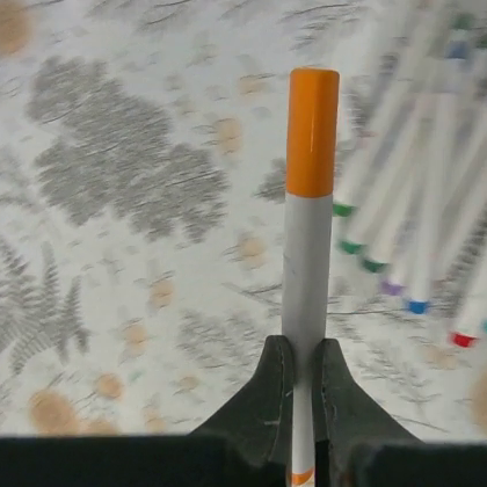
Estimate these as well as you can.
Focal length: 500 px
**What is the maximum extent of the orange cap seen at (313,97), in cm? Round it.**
about 3 cm

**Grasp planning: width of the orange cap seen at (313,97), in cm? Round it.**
about 1 cm

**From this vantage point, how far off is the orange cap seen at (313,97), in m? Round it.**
about 0.12 m

